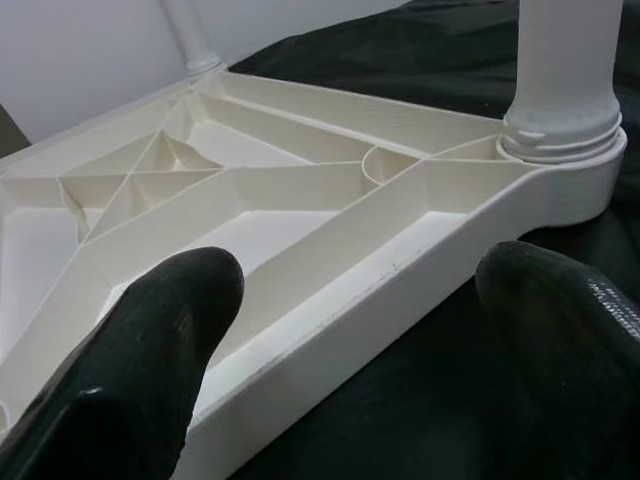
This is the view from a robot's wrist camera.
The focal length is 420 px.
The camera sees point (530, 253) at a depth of 8.4 centimeters.
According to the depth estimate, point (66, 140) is 45.4 centimeters from the camera.
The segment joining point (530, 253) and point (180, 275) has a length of 7.0 centimeters.
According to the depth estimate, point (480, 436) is 13.6 centimeters from the camera.
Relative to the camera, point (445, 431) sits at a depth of 13.9 centimeters.
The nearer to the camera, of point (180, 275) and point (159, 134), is point (180, 275).
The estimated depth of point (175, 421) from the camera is 7.0 centimeters.
